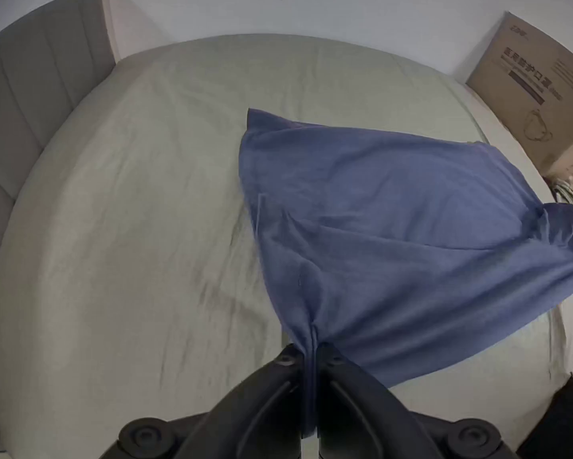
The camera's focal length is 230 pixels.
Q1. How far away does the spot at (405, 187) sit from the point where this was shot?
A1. The camera's distance to the spot at (405, 187) comes out to 23.5 centimetres.

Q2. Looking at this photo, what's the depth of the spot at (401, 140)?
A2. The spot at (401, 140) appears at a camera distance of 27.2 centimetres.

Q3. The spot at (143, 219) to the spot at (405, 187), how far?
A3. Taking depth into account, the spot at (143, 219) and the spot at (405, 187) are 30.2 centimetres apart.

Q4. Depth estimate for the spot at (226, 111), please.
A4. The range from the camera to the spot at (226, 111) is 32.9 centimetres.

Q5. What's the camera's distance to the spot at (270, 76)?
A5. The distance between the lens and the spot at (270, 76) is 40.3 centimetres.

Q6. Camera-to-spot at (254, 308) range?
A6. The picture puts the spot at (254, 308) at a depth of 19.3 centimetres.

